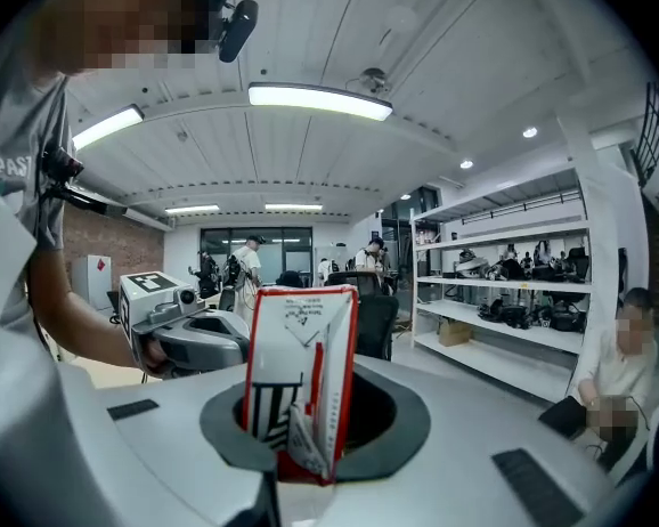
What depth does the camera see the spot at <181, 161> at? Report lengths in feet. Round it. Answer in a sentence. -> The spot at <181, 161> sits about 6 ft away.
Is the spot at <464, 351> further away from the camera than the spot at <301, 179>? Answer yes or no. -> no
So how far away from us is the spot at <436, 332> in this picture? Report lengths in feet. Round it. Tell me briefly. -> 7 ft.
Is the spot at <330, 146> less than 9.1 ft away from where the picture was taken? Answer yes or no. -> yes
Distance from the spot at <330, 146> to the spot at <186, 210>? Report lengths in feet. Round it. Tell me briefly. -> 10 ft
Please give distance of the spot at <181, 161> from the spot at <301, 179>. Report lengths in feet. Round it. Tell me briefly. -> 7 ft
